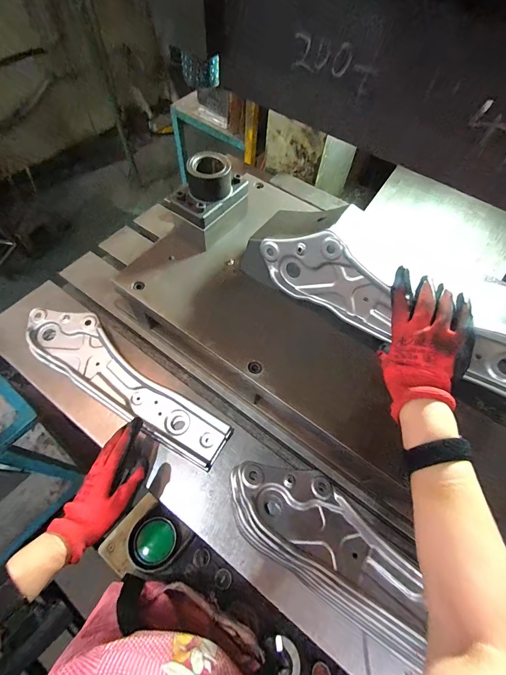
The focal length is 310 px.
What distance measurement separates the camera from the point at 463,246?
37.85 inches

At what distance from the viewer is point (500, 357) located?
377mm

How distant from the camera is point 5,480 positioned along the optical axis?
84.9 cm

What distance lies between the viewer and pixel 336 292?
45.8 cm

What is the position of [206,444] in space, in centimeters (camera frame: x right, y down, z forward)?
(-7.7, 17.8, 51.9)

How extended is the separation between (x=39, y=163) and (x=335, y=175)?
2.156 meters

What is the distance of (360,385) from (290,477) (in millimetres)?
171

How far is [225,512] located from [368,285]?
1.331 feet

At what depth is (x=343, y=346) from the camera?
0.507 metres

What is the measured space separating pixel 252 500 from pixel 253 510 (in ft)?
0.040

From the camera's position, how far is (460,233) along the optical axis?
985 millimetres

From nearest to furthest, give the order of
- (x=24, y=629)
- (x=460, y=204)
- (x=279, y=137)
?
(x=24, y=629) < (x=279, y=137) < (x=460, y=204)

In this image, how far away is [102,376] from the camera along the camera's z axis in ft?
1.850

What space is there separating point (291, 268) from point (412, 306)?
0.186 meters

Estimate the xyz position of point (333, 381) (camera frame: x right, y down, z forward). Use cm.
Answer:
(12.9, 7.0, 50.0)

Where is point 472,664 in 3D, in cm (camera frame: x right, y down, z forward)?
(16.1, 24.1, 23.0)

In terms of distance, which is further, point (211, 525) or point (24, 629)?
point (211, 525)

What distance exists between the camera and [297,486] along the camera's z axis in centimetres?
44.4

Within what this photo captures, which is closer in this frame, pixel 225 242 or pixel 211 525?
pixel 211 525

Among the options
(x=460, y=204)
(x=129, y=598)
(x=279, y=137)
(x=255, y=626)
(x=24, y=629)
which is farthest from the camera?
(x=460, y=204)

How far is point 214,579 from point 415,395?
480 mm

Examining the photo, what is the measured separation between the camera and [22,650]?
1.049ft

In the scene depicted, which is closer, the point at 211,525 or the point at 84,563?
the point at 211,525
